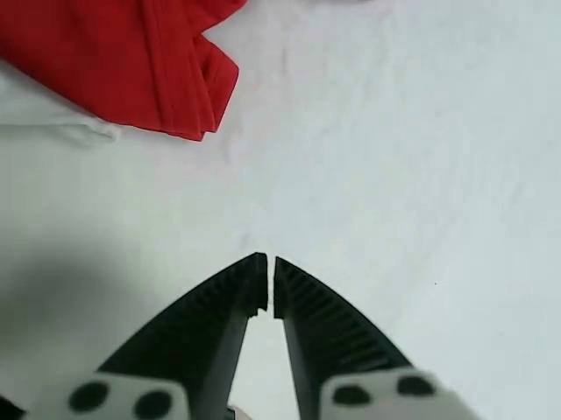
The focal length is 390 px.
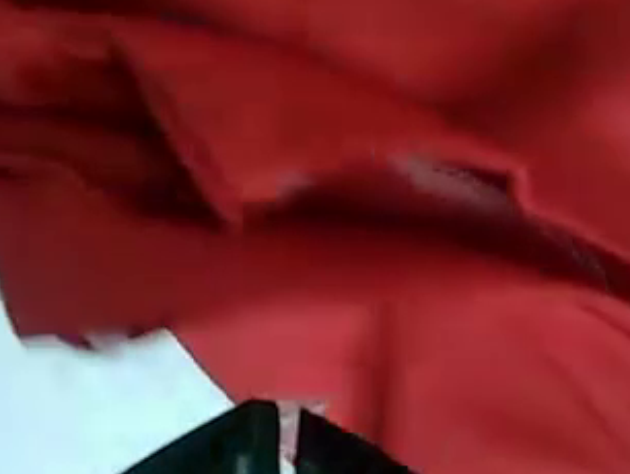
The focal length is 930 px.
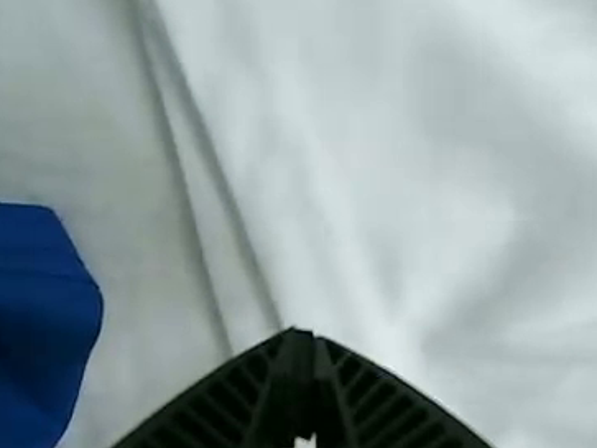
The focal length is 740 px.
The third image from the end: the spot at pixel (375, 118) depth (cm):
20.7
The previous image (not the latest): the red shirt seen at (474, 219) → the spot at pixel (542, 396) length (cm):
3.8
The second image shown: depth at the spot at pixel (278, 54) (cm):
15.4
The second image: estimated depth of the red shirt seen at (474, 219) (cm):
16.3
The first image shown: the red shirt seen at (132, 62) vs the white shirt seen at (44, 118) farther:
white shirt
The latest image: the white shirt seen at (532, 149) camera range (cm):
13.7
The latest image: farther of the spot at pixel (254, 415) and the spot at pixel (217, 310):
spot at pixel (217, 310)
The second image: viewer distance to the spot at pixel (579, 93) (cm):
14.9
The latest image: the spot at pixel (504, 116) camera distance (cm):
13.6
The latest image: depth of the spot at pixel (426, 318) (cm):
14.6
